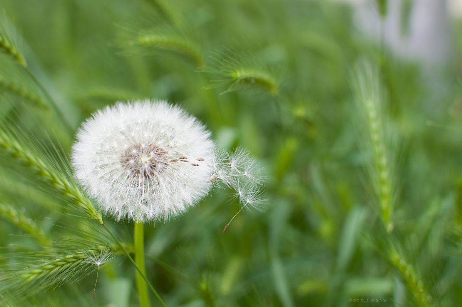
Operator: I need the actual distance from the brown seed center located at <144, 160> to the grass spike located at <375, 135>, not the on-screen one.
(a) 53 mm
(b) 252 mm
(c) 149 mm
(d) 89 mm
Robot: d
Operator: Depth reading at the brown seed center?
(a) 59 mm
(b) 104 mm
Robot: b
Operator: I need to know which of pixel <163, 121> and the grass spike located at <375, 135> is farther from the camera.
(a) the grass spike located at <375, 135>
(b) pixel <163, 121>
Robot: a
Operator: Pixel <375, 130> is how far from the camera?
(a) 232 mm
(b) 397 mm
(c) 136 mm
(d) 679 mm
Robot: c
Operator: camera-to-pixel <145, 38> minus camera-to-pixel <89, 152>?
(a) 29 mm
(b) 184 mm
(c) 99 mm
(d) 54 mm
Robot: a
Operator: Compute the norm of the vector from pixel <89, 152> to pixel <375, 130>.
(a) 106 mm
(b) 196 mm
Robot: a
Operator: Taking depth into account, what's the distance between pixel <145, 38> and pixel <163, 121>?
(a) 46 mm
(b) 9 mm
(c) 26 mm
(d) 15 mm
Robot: a
